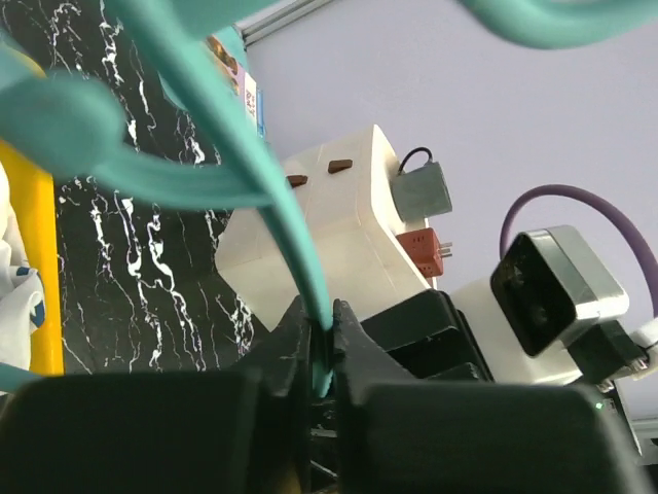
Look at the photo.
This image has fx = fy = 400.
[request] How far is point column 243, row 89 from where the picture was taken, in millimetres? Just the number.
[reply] 818
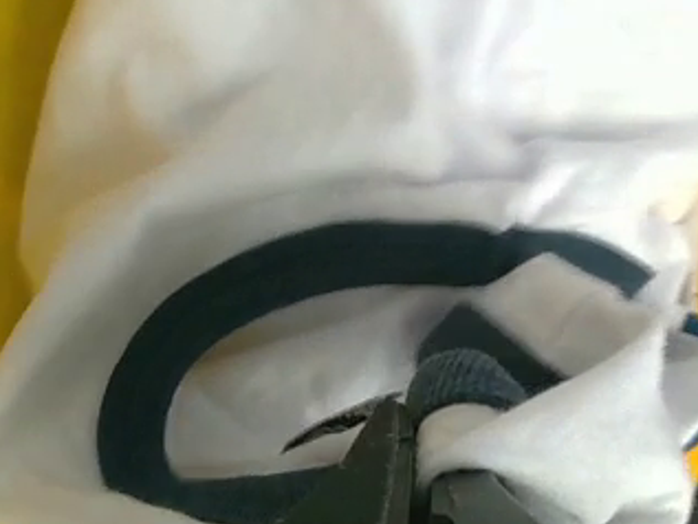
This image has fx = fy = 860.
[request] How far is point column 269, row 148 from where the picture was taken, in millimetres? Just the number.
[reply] 179
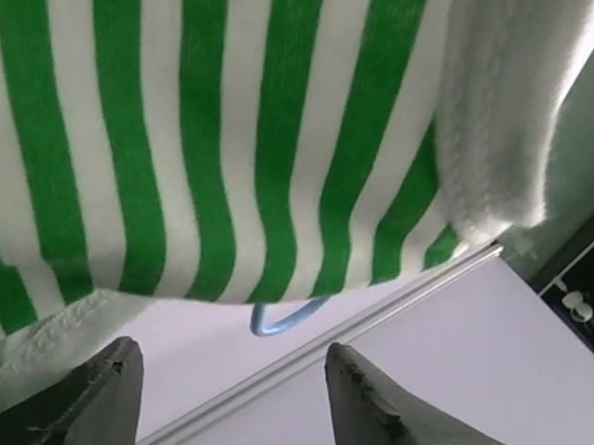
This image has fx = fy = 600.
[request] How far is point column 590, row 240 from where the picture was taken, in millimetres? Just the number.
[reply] 2279
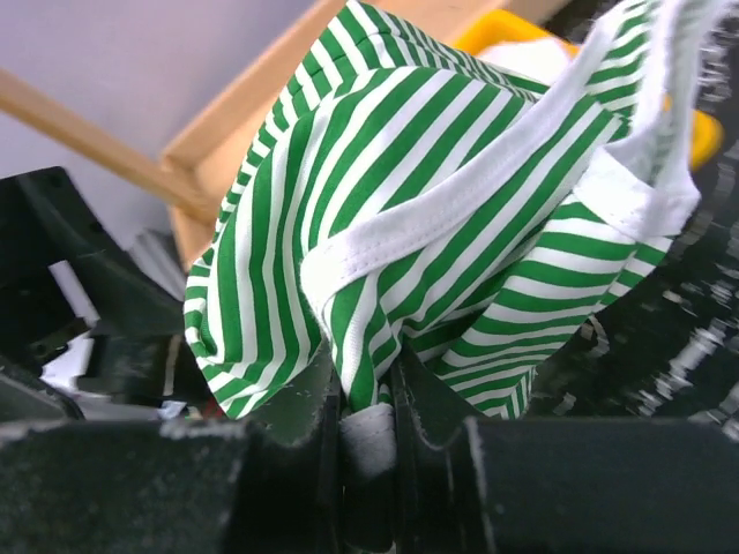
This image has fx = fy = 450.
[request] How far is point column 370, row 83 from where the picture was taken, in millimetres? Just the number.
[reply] 124
